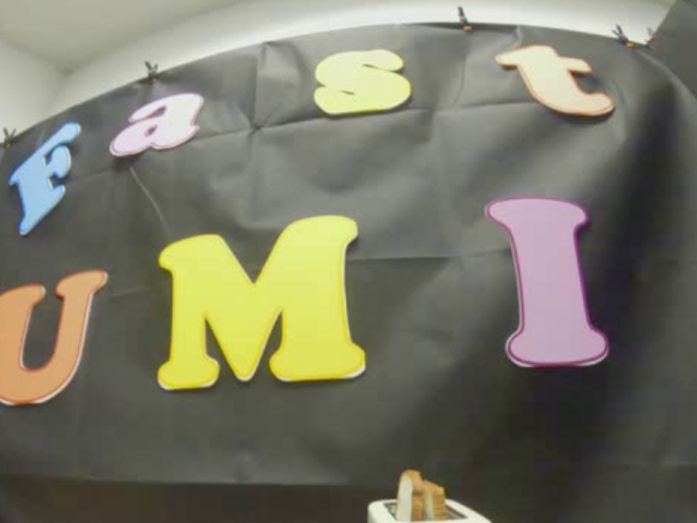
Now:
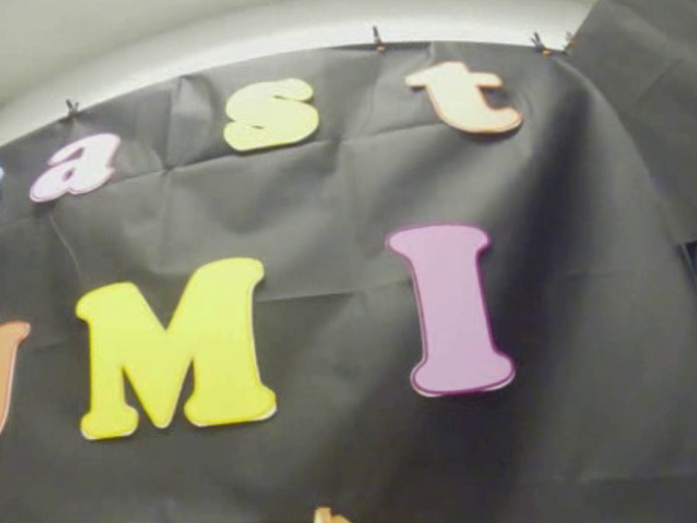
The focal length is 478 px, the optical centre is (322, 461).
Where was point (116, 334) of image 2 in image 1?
[200, 285]
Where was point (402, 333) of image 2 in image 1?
[499, 301]
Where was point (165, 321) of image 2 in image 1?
[253, 274]
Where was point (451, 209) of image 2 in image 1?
[547, 184]
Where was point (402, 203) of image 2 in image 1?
[498, 175]
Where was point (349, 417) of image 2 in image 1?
[442, 382]
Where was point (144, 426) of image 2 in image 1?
[225, 378]
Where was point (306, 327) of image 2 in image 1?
[400, 288]
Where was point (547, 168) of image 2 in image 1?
[641, 154]
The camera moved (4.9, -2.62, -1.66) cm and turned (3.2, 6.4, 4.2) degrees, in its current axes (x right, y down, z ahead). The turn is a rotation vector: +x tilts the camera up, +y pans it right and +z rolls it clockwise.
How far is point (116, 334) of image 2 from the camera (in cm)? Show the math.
Match in image 1: (200, 285)
Lens distortion: too large to triangulate
Depth by eye ≈ 78.3 cm
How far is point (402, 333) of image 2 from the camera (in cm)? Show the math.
Match in image 1: (499, 301)
Lens distortion: too large to triangulate
Depth by eye ≈ 68.8 cm
